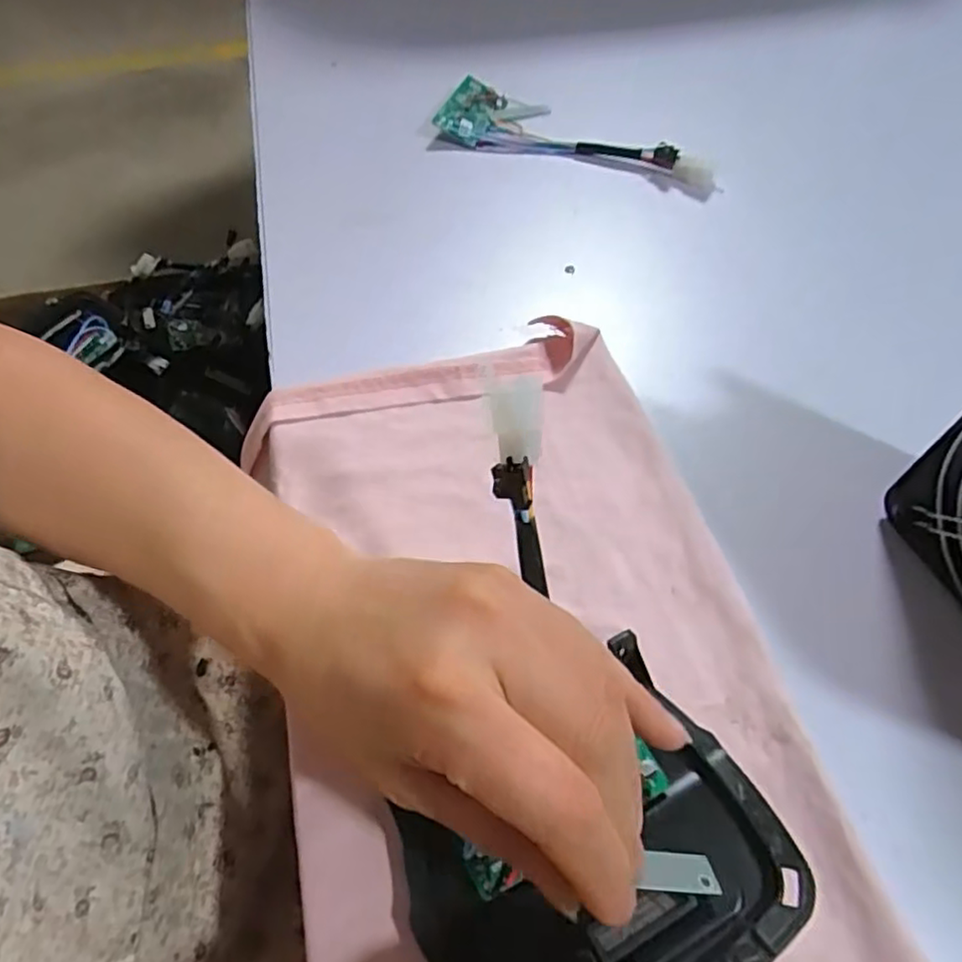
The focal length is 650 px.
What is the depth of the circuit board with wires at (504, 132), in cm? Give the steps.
Opposite edges: (442, 103), (711, 195)
Actual size: about 22.5 cm
Size in pixels = sqrt((711 - 442)^2 + (195 - 103)^2) = 284 px
Distance = focal length * actual size / size in pixels = 650 * 22.5 / 284 = 51.5 cm
